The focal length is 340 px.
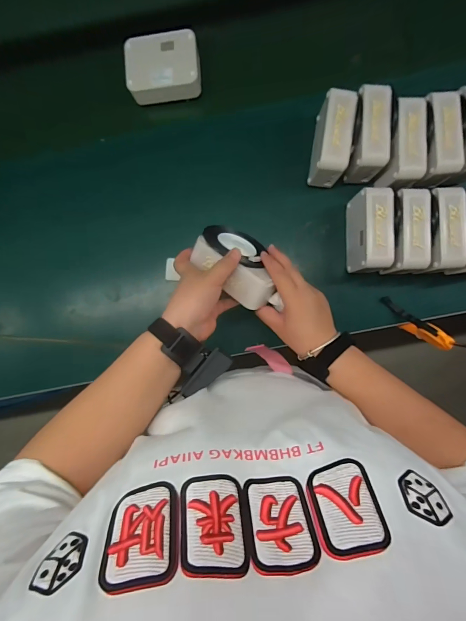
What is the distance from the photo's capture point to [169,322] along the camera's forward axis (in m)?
0.38

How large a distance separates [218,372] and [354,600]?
25.5 cm

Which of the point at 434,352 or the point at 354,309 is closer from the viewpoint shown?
the point at 354,309

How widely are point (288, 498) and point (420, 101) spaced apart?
0.59m

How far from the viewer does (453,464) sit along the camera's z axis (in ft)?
1.10

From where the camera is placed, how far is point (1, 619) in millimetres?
172

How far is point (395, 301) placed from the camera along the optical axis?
606 mm

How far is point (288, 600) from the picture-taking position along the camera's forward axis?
0.560 feet

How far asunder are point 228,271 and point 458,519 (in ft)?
1.03

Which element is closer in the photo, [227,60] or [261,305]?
[261,305]

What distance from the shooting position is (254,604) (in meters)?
0.17

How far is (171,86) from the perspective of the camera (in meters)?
0.59

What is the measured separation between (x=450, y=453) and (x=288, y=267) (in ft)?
0.90

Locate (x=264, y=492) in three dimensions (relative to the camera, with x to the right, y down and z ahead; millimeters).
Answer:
(21, 120, 224)

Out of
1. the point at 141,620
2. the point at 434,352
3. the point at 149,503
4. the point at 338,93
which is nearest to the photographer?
the point at 141,620

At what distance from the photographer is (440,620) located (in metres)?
0.16

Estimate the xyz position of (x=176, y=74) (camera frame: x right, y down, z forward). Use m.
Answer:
(-0.096, -0.401, 0.576)

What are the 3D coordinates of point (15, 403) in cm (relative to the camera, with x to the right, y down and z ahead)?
(-69.5, 29.6, 107.9)

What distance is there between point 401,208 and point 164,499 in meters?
0.51

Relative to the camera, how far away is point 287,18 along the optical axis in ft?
1.99

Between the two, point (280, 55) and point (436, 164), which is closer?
point (436, 164)

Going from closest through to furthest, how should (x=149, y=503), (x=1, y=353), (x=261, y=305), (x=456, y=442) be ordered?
(x=149, y=503), (x=456, y=442), (x=261, y=305), (x=1, y=353)

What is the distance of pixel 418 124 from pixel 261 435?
527mm
